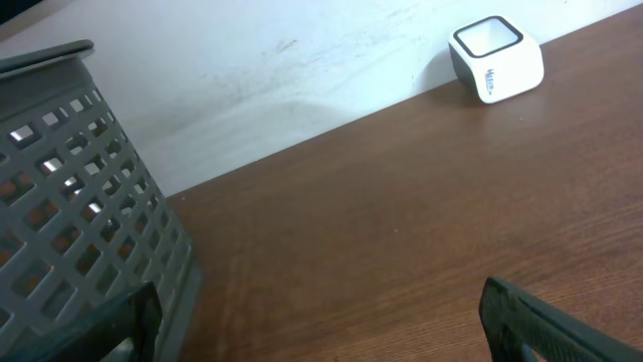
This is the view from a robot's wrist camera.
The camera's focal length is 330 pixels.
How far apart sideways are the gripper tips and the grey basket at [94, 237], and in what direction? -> I'd say 0.181 metres left.
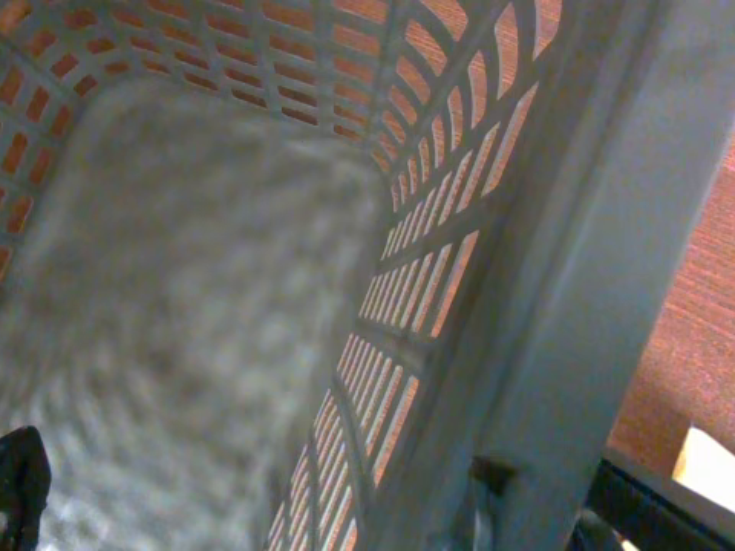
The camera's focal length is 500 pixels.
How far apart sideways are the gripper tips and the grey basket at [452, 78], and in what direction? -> I'd say 0.059 metres right.
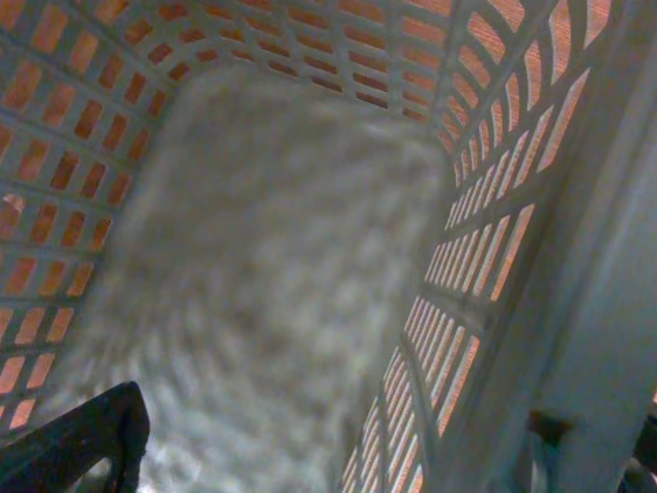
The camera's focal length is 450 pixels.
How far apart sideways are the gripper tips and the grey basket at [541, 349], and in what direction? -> I'd say 0.030 metres right.
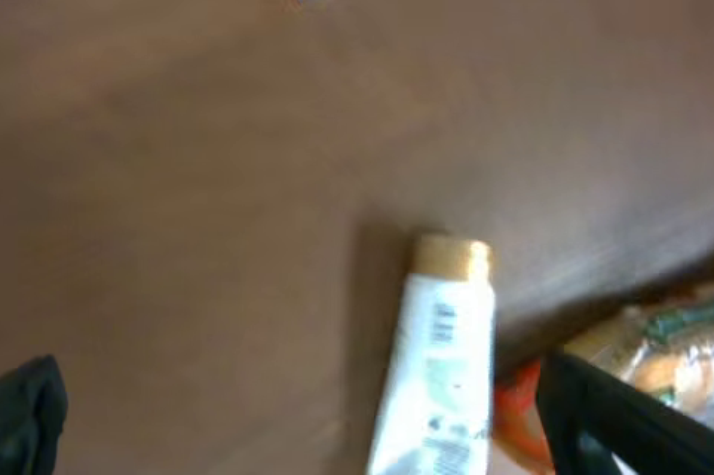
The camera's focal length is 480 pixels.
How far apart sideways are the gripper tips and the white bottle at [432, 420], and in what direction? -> I'd say 0.079 metres right.
